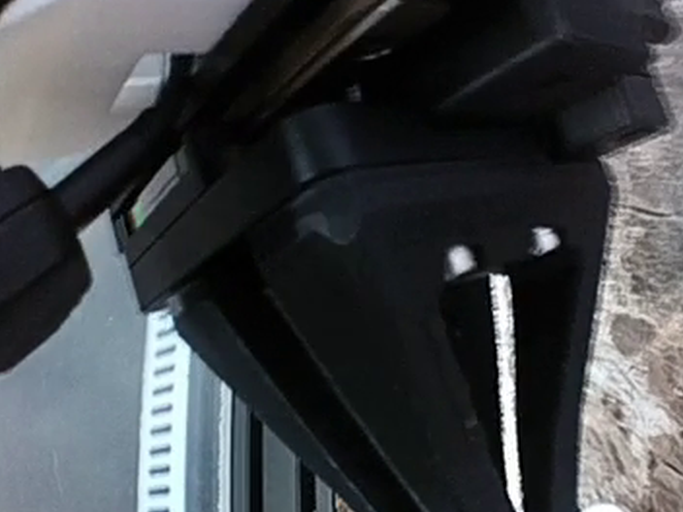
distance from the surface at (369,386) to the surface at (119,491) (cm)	30.0
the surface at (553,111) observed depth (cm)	9.7
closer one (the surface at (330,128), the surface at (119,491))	surface at (330,128)
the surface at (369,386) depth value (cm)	8.7
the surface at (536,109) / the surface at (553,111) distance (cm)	0.6
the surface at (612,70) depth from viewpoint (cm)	8.3
